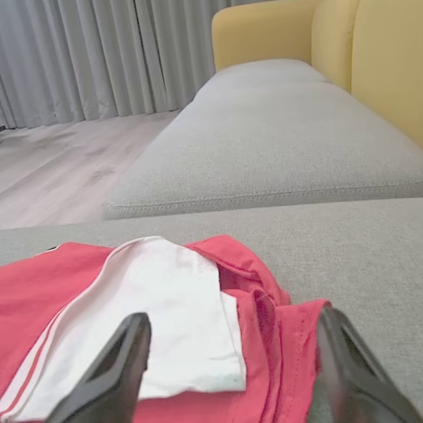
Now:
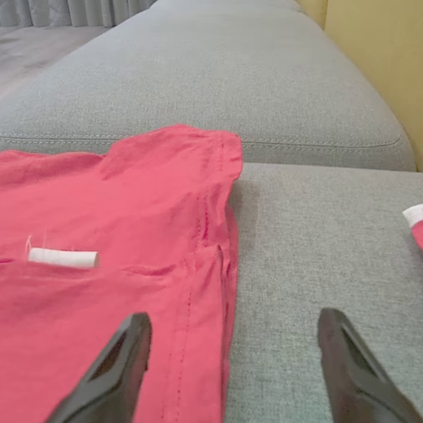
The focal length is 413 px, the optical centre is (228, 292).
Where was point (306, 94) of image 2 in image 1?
[356, 150]
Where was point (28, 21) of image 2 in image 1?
[81, 116]
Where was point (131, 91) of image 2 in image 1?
[220, 163]
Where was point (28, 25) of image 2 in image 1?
[81, 120]
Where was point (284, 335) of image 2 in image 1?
[399, 285]
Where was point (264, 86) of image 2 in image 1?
[321, 148]
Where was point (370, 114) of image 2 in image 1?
[411, 158]
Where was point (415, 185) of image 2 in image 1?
out of view
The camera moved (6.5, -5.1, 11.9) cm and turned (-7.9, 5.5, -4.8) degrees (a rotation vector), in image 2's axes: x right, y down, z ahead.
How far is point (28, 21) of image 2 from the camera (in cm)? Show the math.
In image 1: (81, 116)
Lens distortion: too large to triangulate
Depth: about 321.0 cm
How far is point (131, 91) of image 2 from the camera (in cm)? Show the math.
In image 1: (220, 163)
Lens distortion: small
Without the rotation = (220, 163) rotated by (7.9, -5.5, 4.8) degrees = (193, 94)
Shift in x = 193 - 131 = 62 px
Pixels from centre = 193 - 228 = -35 px
Depth = (focal length * move right - pixels from centre * move ahead) / shift = (413 * 6.5 - (-35) * 11.9) / 62 = (2684.5 - (-416.5)) / 62 = 3101 / 62 = 50.0 cm
